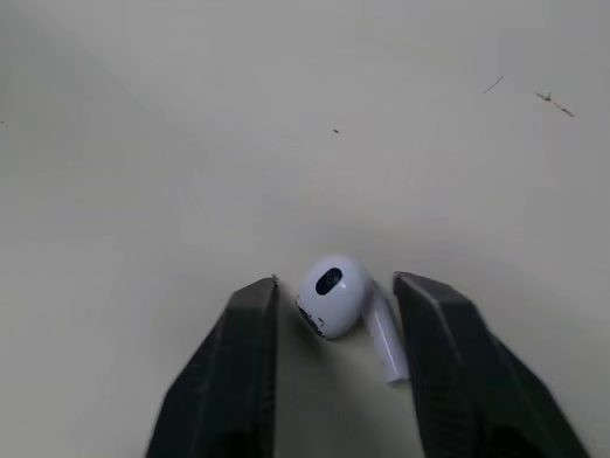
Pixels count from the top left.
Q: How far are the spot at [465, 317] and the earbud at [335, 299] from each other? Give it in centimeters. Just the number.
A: 2.8
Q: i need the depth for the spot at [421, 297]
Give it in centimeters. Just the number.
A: 8.1
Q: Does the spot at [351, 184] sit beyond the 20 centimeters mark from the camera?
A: nope
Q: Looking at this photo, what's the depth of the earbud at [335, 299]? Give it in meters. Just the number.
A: 0.093
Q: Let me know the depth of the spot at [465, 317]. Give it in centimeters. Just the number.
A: 7.3
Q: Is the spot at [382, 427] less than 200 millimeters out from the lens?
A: yep
